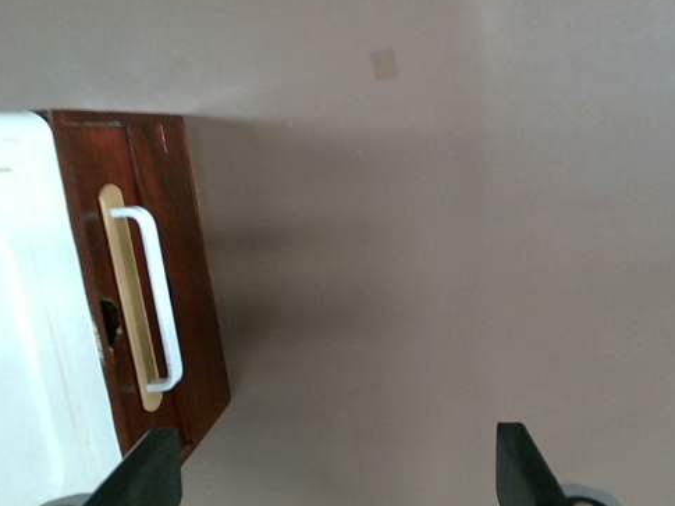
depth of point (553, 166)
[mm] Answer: 540
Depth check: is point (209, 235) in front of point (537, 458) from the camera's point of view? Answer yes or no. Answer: no
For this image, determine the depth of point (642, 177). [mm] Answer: 525
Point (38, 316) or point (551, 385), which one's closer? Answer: point (38, 316)
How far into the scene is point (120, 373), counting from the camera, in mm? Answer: 471
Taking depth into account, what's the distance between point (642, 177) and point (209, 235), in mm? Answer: 473
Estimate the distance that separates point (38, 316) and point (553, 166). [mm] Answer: 474
